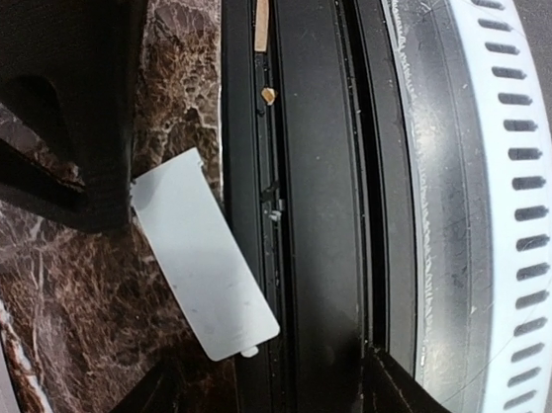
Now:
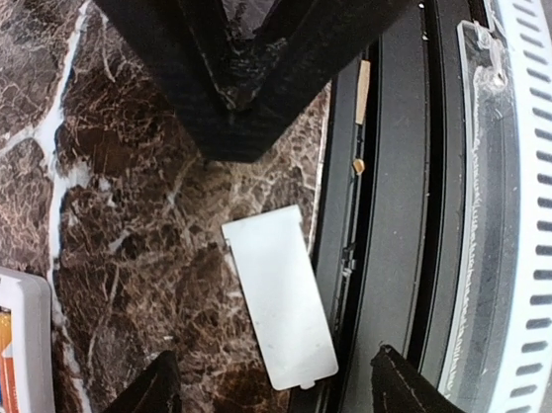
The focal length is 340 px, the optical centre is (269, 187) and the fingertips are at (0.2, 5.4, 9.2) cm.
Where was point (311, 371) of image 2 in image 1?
[248, 334]
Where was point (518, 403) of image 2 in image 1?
[527, 342]
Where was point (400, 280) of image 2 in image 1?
[336, 213]
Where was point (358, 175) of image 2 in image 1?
[270, 105]
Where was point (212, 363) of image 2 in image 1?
[144, 338]
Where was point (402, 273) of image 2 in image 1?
[337, 204]
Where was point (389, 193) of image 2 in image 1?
[302, 114]
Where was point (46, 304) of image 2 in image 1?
out of view
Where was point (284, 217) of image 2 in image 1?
[183, 164]
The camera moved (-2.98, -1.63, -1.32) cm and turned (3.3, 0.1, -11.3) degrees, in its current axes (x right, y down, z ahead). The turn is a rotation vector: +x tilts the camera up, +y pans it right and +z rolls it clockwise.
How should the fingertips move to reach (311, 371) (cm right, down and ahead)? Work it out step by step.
Same point in image 1: (248, 334)
Lens distortion: too large to triangulate
Depth by eye ≈ 10.4 cm
Right of the camera ≈ 1.4 cm
Down from the camera ≈ 6.3 cm
Offset = (right, down, depth) - fingertips = (1.4, 6.3, 10.4) - (0.2, 5.4, 9.2) = (1.2, 0.9, 1.2) cm
Would closing now pinch that exact spot? maybe
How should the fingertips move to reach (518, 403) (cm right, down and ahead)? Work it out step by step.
Same point in image 1: (527, 342)
Lens distortion: too large to triangulate
Depth by eye ≈ 10.3 cm
Right of the camera ≈ 11.4 cm
Down from the camera ≈ 9.9 cm
Offset = (right, down, depth) - fingertips = (11.4, 9.9, 10.3) - (0.2, 5.4, 9.2) = (11.2, 4.5, 1.1) cm
Would closing now pinch that exact spot? no
